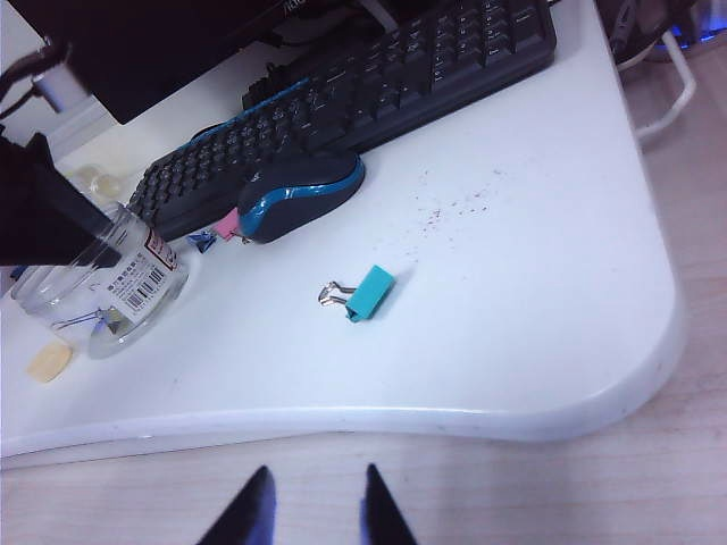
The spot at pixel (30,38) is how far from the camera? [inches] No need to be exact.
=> ~26 inches
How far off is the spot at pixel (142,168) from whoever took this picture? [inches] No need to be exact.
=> ~30 inches
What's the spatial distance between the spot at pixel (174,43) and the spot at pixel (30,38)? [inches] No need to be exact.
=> ~12 inches
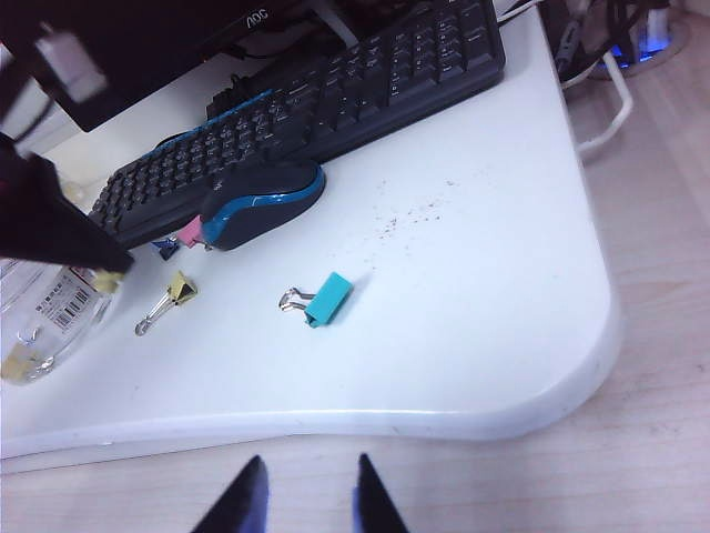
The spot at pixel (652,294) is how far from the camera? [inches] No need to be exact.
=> ~9 inches
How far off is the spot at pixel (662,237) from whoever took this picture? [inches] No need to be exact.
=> ~10 inches
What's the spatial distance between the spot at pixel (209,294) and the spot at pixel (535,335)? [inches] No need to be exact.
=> ~9 inches
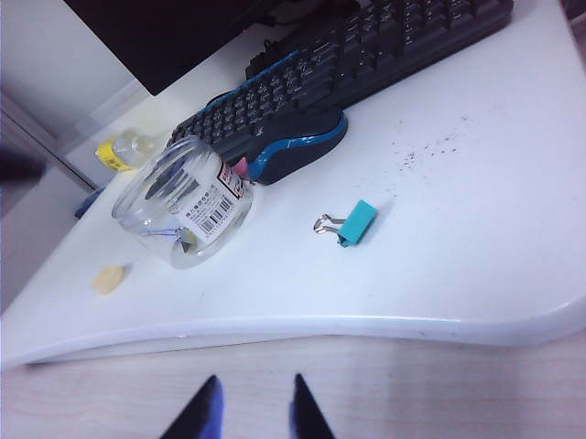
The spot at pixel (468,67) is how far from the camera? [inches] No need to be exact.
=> ~12 inches
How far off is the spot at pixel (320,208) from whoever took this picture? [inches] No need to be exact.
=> ~11 inches
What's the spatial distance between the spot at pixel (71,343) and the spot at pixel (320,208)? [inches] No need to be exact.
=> ~11 inches
